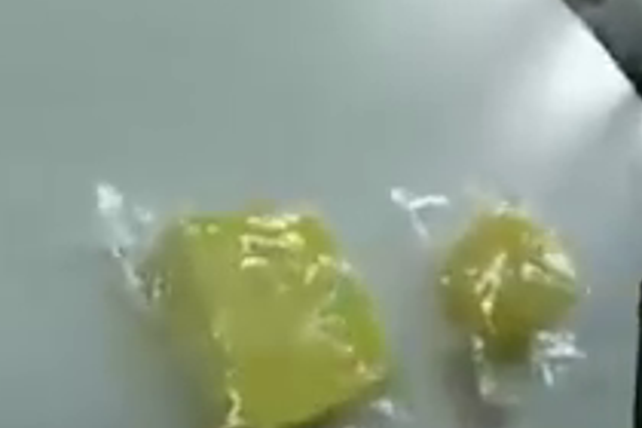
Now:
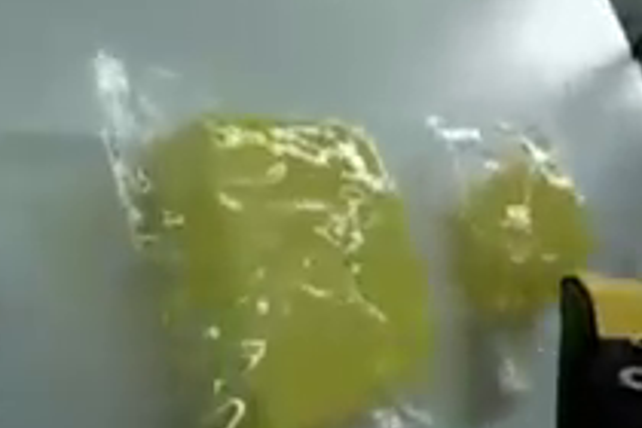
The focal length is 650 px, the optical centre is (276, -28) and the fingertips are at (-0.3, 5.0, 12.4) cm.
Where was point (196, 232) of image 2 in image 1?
[183, 299]
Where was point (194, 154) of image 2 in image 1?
[177, 248]
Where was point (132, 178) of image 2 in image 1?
[138, 276]
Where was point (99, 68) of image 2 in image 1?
[100, 196]
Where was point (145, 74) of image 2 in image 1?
[135, 193]
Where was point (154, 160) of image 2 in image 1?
[151, 259]
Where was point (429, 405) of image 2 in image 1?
[422, 423]
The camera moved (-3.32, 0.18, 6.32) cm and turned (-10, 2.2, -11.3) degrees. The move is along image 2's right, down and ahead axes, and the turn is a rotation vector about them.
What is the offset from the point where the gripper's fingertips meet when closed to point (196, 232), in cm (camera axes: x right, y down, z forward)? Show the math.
Match in image 1: (183, 299)
Lens distortion: too large to triangulate
Depth by eye ≈ 14.7 cm
Right of the camera ≈ -1.9 cm
Down from the camera ≈ 6.2 cm
From the fingertips = (right, down, depth) - fingertips = (-1.9, 6.2, 14.7) - (-0.3, 5.0, 12.4) = (-1.6, 1.2, 2.3) cm
If I closed now, would that point be between the fingertips? no
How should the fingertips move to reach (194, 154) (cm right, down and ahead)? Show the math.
Match in image 1: (177, 248)
Lens distortion: too large to triangulate
Depth by eye ≈ 15.8 cm
Right of the camera ≈ -2.1 cm
Down from the camera ≈ 4.6 cm
From the fingertips = (right, down, depth) - fingertips = (-2.1, 4.6, 15.8) - (-0.3, 5.0, 12.4) = (-1.8, -0.4, 3.4) cm
If I closed now, would that point be between the fingertips? no
